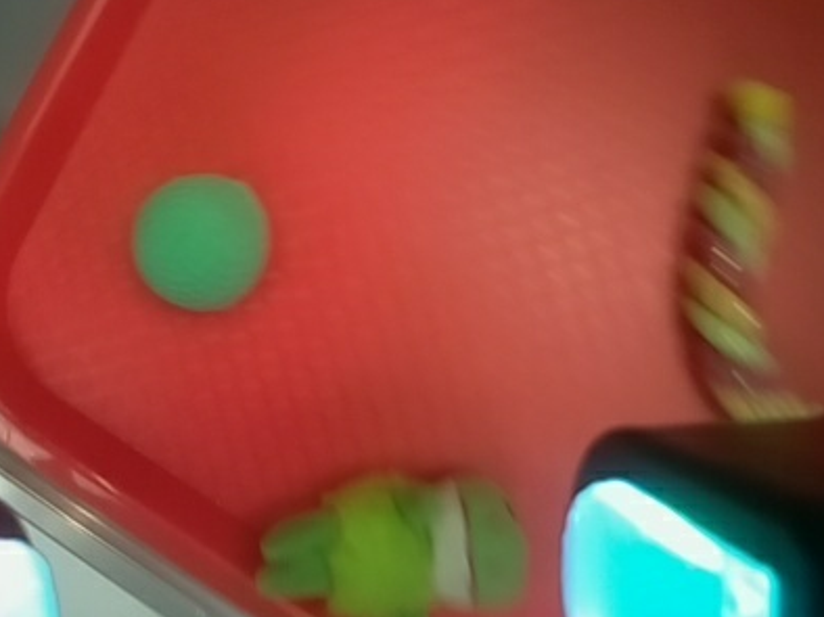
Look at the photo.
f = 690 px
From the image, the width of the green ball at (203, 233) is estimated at 3.9 cm.
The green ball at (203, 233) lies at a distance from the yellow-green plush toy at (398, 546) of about 10.2 cm.
